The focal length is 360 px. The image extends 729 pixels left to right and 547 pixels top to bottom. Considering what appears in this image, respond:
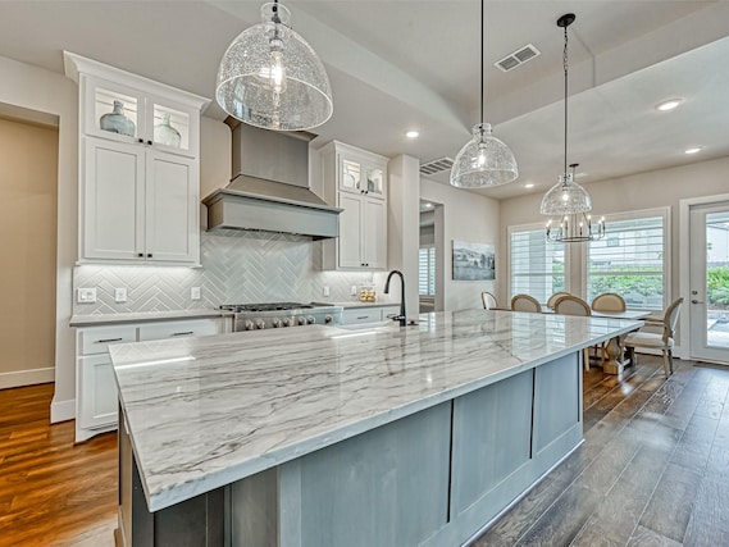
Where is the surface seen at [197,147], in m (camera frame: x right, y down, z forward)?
(-1.54, -1.16, 3.32)

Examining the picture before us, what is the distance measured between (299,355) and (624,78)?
350 centimetres

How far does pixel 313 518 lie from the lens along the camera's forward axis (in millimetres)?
999

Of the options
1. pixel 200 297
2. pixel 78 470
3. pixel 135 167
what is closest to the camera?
pixel 78 470

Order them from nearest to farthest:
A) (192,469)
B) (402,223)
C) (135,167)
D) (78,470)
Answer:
(192,469) → (78,470) → (135,167) → (402,223)

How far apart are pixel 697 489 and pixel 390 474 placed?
201cm

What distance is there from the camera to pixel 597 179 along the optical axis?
5.98m

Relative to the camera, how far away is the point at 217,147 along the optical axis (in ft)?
12.5

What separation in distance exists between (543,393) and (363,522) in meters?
1.39

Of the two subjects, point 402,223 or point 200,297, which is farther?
point 402,223

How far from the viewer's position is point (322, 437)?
742 mm

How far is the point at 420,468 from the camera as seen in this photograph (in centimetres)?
130

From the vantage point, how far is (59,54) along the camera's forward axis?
2744 millimetres

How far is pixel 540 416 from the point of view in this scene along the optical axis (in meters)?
2.02

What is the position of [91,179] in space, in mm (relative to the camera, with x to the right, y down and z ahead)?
(-2127, -729, 2810)

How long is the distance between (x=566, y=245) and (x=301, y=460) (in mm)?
6659

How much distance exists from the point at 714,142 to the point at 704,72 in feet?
6.96

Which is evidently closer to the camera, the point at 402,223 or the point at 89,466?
the point at 89,466

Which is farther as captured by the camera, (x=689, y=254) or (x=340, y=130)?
(x=689, y=254)

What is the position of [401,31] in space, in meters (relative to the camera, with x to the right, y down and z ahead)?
(0.29, -1.92, 2.83)

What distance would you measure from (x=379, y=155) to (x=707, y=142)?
4.02 m

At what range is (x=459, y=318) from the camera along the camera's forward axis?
107 inches

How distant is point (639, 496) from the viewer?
1.93 metres
